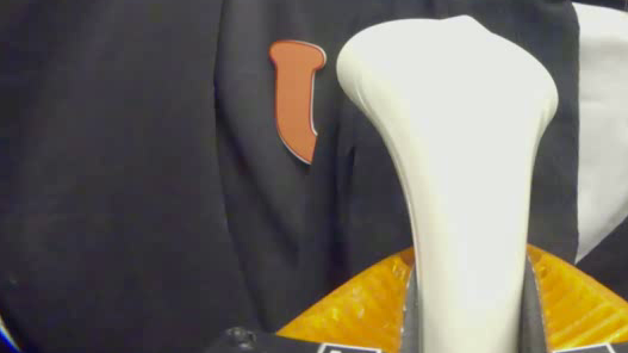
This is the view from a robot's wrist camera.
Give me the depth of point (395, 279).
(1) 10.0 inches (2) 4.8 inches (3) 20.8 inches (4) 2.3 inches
2
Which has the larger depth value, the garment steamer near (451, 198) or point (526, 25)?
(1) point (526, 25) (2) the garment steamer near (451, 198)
1
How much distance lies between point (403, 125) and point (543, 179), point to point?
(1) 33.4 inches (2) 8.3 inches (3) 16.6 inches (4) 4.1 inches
4
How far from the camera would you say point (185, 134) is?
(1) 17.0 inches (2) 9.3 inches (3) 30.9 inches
3
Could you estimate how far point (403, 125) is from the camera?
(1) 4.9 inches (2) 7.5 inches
1
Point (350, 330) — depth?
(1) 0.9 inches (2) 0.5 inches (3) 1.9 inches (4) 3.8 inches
4
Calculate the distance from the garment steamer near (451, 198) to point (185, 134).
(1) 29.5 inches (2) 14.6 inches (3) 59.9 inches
1
